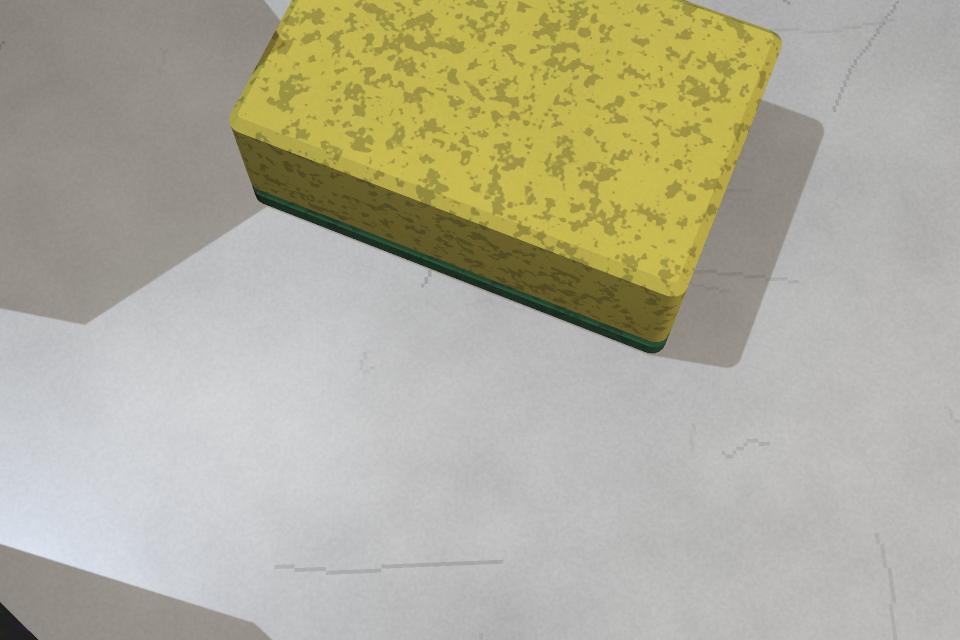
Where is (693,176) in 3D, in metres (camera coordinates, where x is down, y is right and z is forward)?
(-0.026, 0.039, 0.254)

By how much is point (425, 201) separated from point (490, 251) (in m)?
0.017

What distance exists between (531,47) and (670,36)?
0.027 metres

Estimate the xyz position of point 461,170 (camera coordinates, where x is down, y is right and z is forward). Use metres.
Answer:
(-0.028, -0.003, 0.255)

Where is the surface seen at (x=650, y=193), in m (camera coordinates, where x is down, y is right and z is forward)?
(-0.023, 0.031, 0.253)

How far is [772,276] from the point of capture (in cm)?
28.5

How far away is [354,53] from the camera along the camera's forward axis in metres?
0.263

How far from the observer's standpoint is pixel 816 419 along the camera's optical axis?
0.275 metres

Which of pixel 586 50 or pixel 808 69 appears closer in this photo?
pixel 586 50

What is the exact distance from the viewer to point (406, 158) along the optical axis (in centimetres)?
25.6

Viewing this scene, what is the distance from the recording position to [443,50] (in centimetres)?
26.4

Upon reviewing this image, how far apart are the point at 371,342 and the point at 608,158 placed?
63 mm

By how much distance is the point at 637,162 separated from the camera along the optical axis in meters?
0.255

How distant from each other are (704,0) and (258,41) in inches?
3.93

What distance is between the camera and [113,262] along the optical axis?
0.286 meters

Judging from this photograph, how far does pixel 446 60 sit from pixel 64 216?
90 mm

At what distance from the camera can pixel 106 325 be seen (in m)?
0.282

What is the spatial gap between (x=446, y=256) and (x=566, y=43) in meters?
0.048

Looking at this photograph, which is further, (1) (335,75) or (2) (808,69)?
(2) (808,69)

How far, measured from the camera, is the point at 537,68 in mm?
262
